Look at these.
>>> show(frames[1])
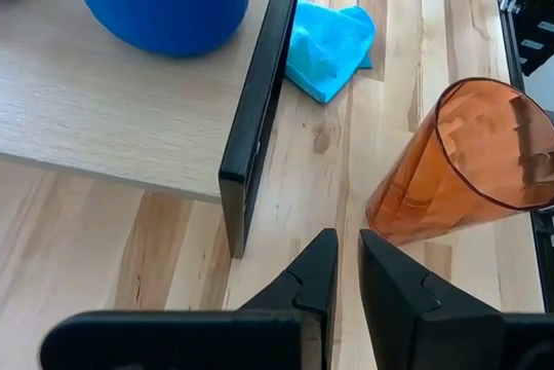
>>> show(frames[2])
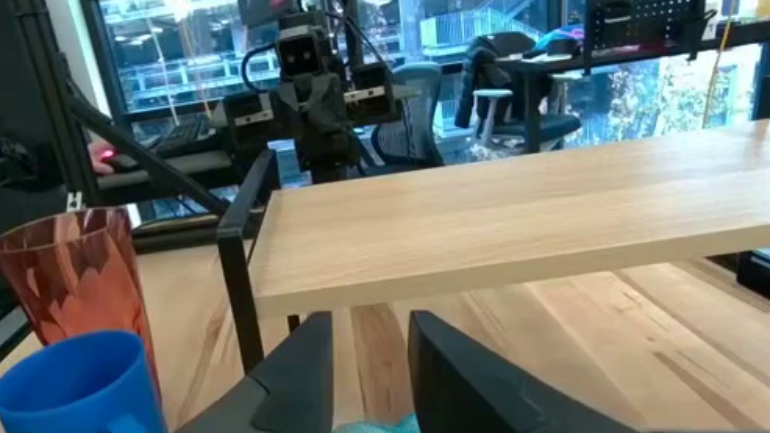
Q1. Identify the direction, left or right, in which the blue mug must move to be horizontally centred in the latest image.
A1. Right.

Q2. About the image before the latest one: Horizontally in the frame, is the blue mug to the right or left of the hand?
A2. Left.

